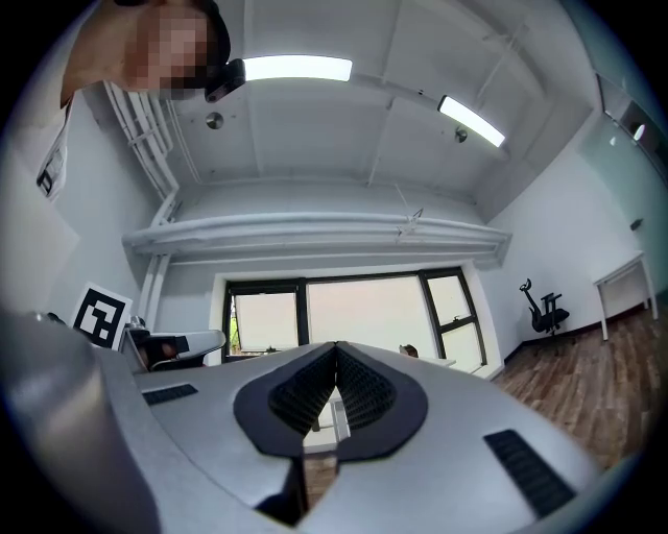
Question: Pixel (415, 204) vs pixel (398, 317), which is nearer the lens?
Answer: pixel (398, 317)

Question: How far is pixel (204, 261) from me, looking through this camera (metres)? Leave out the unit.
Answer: 1.47

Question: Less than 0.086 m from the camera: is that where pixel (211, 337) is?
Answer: nope

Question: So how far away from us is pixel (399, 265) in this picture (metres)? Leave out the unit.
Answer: 1.84

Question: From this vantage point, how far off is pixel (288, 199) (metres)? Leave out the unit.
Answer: 1.85

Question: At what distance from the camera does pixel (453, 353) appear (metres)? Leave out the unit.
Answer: 1.72

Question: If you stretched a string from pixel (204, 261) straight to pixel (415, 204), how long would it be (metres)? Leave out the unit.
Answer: 2.94

